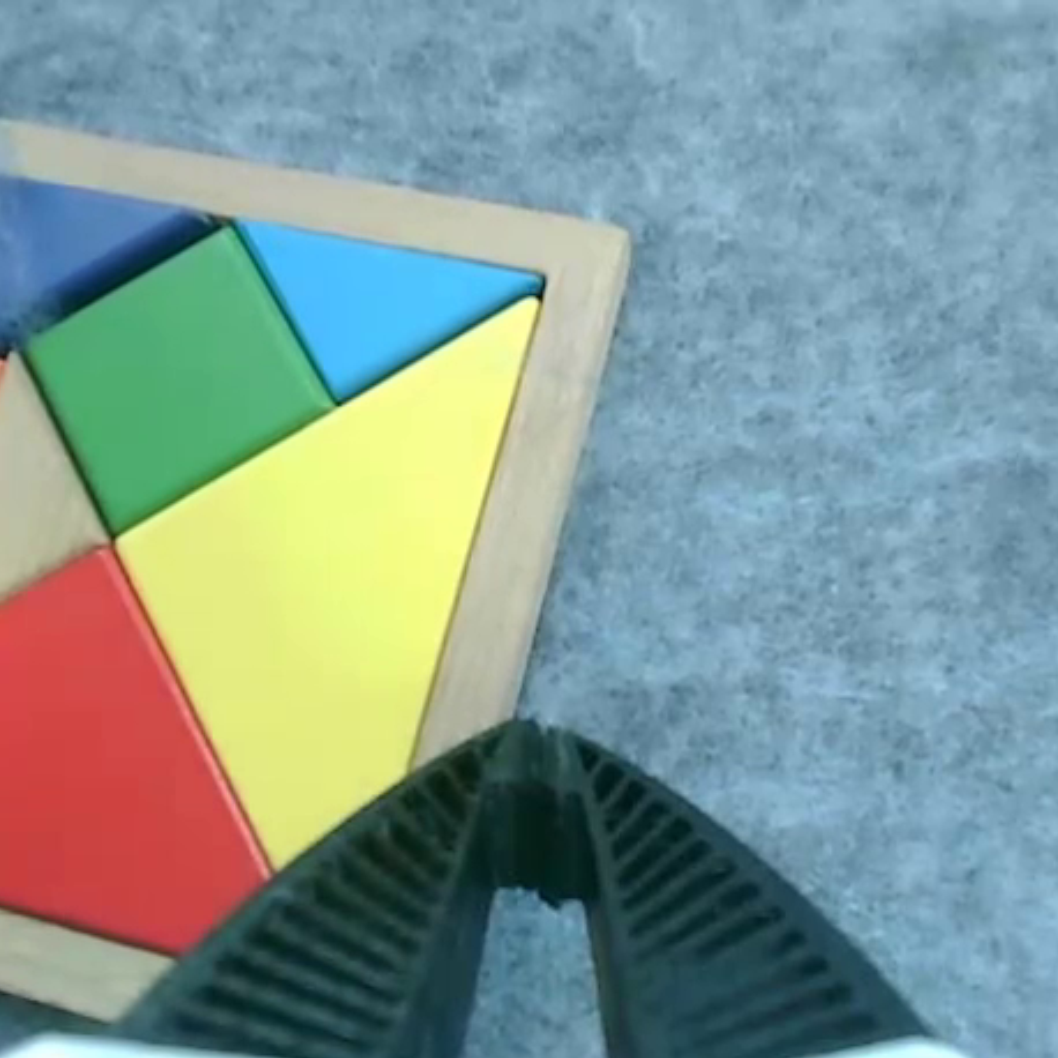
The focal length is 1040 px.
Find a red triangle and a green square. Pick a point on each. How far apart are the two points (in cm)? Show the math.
Red triangle: at (31, 768), depth ≈ 13.6 cm
Green square: at (179, 375), depth ≈ 14.7 cm
Gap in the image plane ≈ 5.5 cm
Depth gap = 14.7 − 13.6 = 1.1 cm
Distance = √(gap in the image plane² + depth gap²) = √(5.5² + 1.1²) = 5.6 cm
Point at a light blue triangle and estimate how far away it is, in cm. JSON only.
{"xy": [368, 306], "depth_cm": 14.9}
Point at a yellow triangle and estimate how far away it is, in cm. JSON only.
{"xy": [296, 583], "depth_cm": 13.9}
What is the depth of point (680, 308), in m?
0.15
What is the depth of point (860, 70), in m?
0.16
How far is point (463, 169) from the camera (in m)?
0.16
